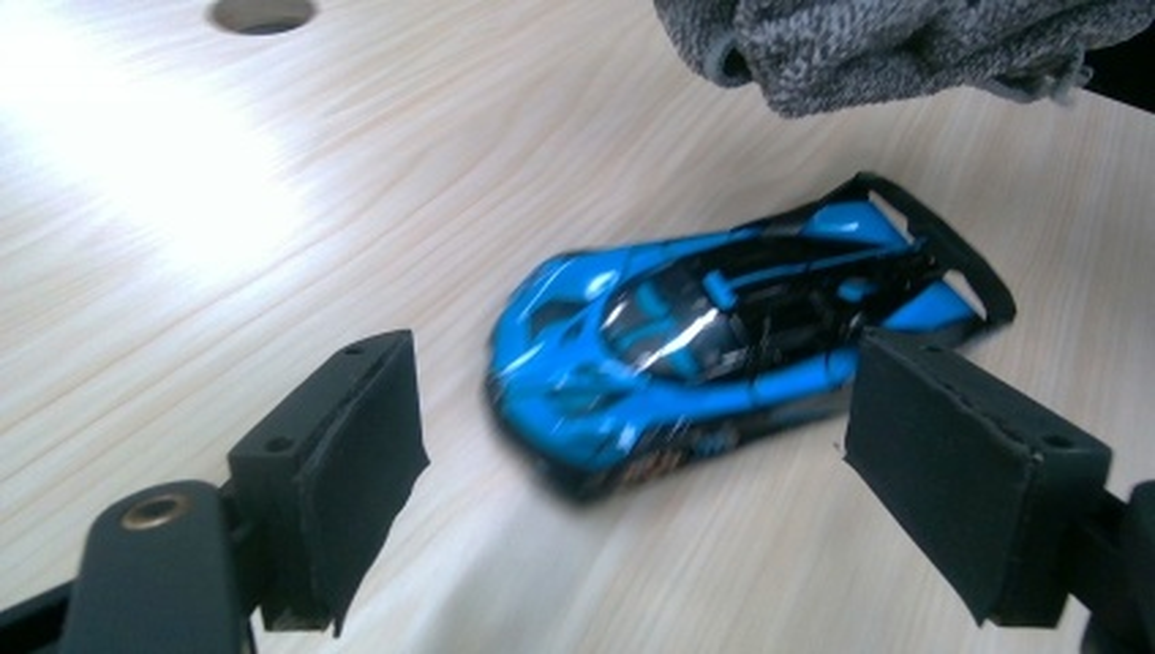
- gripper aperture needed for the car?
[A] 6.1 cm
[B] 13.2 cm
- A
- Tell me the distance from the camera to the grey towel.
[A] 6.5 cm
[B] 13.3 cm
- B
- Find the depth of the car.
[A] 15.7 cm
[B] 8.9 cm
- A
